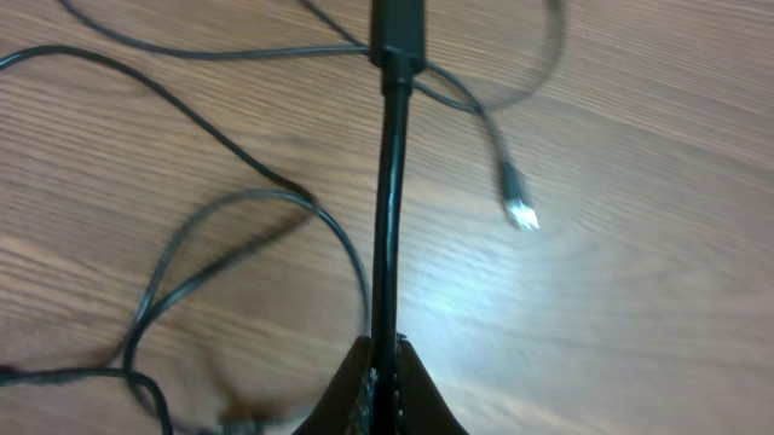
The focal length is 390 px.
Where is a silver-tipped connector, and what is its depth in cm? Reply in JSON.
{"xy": [518, 208], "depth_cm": 27.2}
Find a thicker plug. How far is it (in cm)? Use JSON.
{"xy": [397, 29], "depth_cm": 9.6}
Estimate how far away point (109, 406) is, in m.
0.239
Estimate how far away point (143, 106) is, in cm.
26.8
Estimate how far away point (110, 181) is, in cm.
25.9
